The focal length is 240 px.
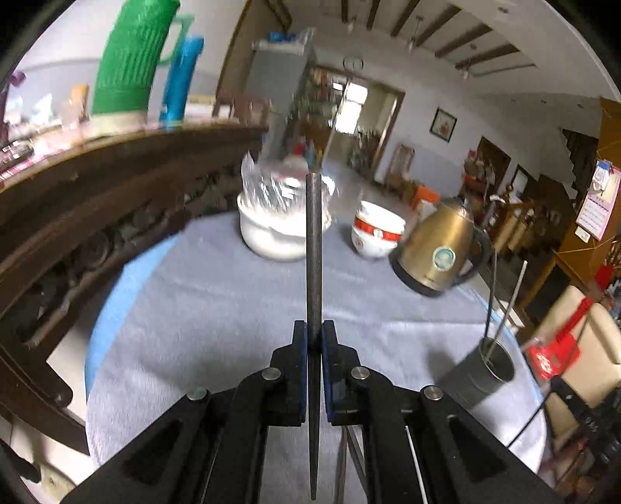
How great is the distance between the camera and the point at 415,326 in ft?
1.14

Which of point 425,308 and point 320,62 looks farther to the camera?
point 320,62

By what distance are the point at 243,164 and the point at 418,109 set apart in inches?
182.36

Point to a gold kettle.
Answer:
(439, 248)

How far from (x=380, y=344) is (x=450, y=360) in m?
0.13

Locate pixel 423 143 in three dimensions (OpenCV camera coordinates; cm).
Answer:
(215.5, -233.4, 371.7)

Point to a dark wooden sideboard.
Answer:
(97,186)

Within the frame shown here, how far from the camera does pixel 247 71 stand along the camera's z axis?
2.00m

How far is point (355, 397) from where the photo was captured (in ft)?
0.23

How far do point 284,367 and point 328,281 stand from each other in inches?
11.72

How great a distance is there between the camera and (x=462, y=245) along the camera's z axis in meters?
0.39

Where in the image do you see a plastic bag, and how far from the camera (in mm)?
(266, 192), 324 mm

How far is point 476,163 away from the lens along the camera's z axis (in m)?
3.67

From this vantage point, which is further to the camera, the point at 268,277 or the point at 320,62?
the point at 320,62

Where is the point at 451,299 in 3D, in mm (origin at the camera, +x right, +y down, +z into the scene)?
(308, 73, 450)

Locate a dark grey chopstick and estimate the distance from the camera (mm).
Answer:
(313, 248), 94 mm

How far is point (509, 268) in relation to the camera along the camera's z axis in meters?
2.24

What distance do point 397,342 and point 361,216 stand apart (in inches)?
10.10

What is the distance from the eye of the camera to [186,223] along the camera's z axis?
0.40 metres

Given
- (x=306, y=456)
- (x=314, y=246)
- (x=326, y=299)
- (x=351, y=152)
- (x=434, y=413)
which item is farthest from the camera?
(x=351, y=152)

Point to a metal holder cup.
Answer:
(481,372)

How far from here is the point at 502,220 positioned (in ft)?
7.52
